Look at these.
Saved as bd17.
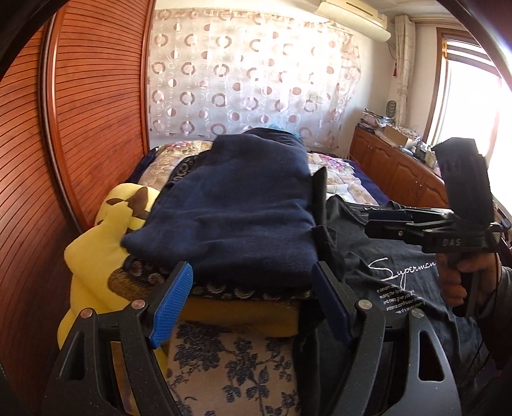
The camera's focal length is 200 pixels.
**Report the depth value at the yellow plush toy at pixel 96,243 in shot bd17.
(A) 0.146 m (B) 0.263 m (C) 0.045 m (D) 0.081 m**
B

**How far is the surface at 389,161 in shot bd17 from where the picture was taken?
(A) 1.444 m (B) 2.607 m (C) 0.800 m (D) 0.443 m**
A

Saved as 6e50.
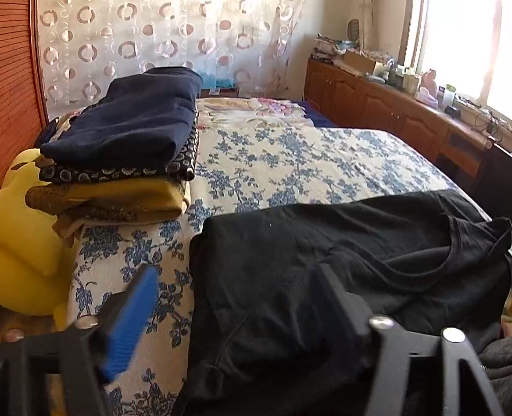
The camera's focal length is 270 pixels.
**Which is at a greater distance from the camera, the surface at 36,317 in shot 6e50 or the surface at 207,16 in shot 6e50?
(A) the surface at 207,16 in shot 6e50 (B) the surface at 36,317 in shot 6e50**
A

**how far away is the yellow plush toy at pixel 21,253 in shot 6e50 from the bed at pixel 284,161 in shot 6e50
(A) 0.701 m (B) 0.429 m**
B

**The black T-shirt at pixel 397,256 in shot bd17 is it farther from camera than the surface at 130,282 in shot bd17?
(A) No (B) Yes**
B

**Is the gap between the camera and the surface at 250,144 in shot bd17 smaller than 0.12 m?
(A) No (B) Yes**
A

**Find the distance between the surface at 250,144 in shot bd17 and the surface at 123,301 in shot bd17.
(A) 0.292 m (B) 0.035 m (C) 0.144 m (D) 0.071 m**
A

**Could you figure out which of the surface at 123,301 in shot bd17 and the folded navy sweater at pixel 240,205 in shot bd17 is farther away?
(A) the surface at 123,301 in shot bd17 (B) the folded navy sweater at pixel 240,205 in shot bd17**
A

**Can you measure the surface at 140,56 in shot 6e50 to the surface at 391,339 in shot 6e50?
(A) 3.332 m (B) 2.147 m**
B

